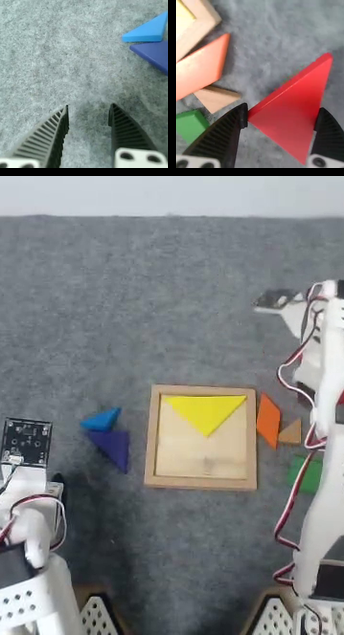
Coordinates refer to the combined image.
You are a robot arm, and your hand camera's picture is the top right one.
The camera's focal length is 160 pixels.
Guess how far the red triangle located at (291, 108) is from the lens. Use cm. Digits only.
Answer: 11.5
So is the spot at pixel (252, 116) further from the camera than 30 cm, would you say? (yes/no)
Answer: no
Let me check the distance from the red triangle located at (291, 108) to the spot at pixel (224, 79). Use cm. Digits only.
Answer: 6.3
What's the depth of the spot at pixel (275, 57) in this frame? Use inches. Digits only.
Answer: 4.8
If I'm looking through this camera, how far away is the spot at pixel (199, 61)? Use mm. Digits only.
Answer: 123
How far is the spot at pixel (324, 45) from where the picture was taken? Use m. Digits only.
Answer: 0.113
